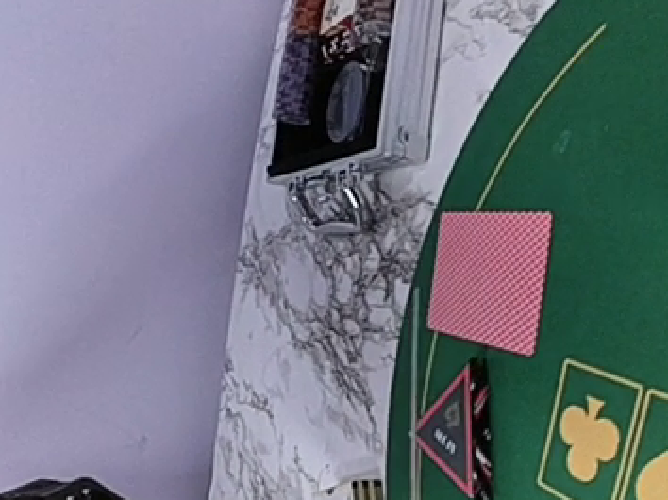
> camera to the surface at 253,114 distance pls
Round it.
Approx. 74 cm.
> Depth check: which is nearer the camera, the surface at 40,468 or the surface at 300,236?
The surface at 300,236.
> Between the surface at 300,236 and the surface at 263,446, how far is it? Round it.
Approx. 20 cm.
> From the camera's point of view, is the surface at 338,231 more than 90 cm away? True or false?
False.
> please estimate depth for the surface at 533,176
Round it.
Approx. 28 cm.
